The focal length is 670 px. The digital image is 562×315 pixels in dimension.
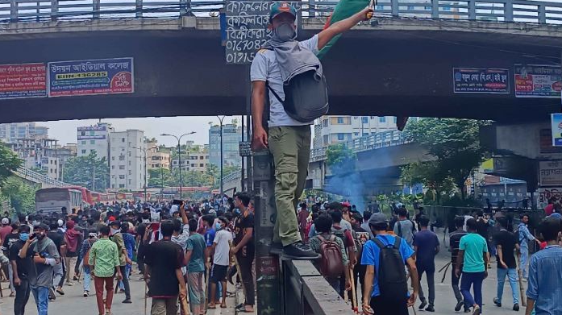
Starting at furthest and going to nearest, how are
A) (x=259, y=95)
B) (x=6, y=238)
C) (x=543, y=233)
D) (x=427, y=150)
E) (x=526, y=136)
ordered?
(x=427, y=150) → (x=526, y=136) → (x=6, y=238) → (x=543, y=233) → (x=259, y=95)

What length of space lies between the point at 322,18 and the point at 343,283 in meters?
13.7

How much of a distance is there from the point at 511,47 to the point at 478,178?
49.5m

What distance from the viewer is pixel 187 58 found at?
71.8 feet

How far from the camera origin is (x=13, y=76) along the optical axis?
21710 millimetres

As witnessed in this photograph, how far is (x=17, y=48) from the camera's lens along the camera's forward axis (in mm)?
21990

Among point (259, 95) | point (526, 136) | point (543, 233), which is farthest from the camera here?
point (526, 136)

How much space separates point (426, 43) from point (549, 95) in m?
4.57

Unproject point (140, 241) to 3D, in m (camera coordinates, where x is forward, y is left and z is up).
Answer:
(16.51, 3.47, -2.07)

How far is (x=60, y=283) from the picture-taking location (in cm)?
1634

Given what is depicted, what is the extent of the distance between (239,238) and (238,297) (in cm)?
228

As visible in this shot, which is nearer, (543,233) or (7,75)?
(543,233)

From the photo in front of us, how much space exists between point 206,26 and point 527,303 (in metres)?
15.2

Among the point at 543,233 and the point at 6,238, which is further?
the point at 6,238

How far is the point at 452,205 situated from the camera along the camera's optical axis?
34617 millimetres

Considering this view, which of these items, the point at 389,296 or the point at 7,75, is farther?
the point at 7,75

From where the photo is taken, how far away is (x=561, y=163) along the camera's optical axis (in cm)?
2757

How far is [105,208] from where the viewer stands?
3500 centimetres

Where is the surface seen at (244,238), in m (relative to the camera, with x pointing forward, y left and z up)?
(11.60, 0.63, -1.40)

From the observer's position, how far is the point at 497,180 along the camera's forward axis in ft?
225

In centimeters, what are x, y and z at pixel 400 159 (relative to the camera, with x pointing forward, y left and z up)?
(4855, -860, -17)

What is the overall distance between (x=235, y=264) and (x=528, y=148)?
2004 cm

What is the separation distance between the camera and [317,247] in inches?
289
